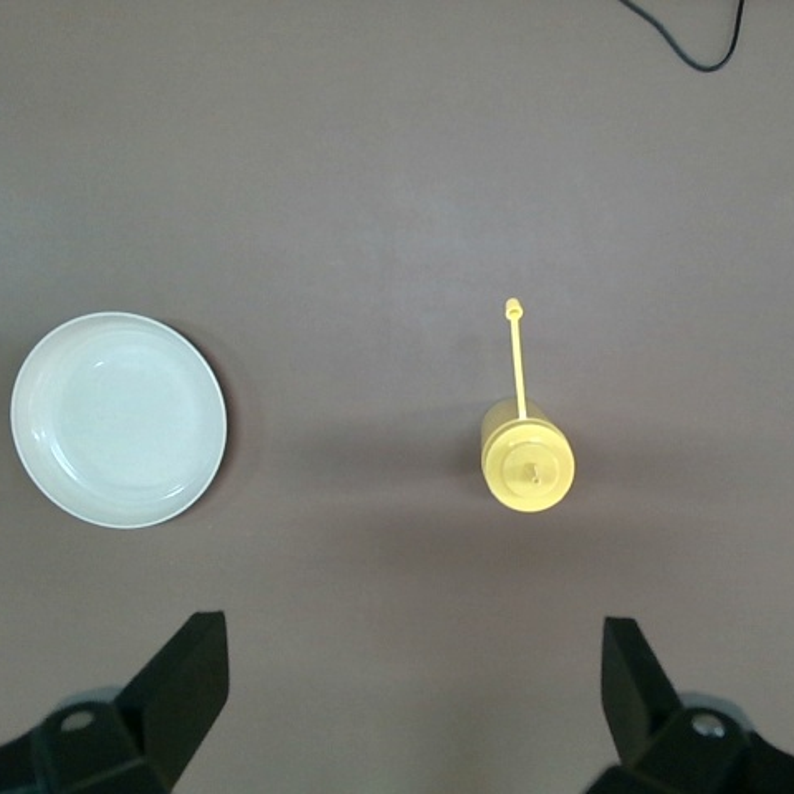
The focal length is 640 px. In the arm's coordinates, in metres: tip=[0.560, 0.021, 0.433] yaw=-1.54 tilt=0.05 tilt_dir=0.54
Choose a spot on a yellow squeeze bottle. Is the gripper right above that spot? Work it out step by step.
Yellow squeeze bottle: at (528, 463)
Where the gripper would land: (457, 428)
Gap right in the picture ≈ 0.051 m
Gap up in the picture ≈ -0.004 m
Picture right, in the arm's axes = (cos(yaw), sin(yaw)) = (cos(-1.54), sin(-1.54)) = (0.031, -1.000)
Picture up, in the arm's axes = (-sin(yaw), cos(yaw)) = (1.000, 0.031)
Move = gap right · picture right + gap up · picture up = 0.051 · (0.031, -1.000) + (-0.004) · (1.000, 0.031) = (-0.002, -0.051) m
Goal = tip + move = (0.560, 0.021) + (-0.002, -0.051) = (0.558, -0.030) m
Distance to move = √((-0.002)² + (-0.051)²) = 0.051 m
Lined up (within 0.02 m)? 0.051 ≥ 0.02, so no
